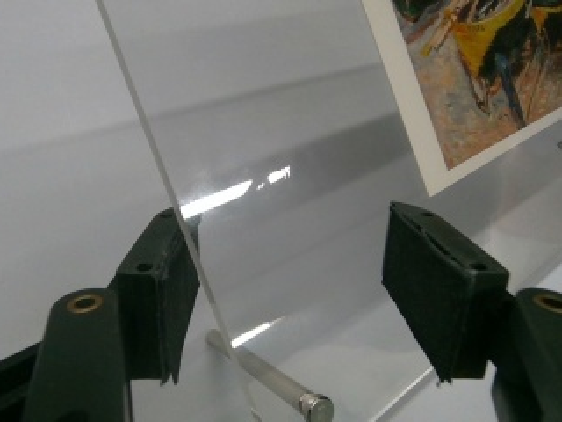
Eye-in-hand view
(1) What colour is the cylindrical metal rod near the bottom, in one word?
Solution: Silver
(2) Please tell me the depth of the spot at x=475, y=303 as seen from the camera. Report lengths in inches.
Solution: 2.8
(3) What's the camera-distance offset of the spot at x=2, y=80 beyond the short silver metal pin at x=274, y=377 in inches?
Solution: 2.6
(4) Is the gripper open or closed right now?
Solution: The gripper is open, with a wide gap between its fingers.
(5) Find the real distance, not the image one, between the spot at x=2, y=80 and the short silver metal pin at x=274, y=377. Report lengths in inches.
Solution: 8.5
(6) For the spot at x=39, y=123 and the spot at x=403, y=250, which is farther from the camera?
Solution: spot at x=39, y=123
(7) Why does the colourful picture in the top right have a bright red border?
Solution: Its border is off-white, not red.
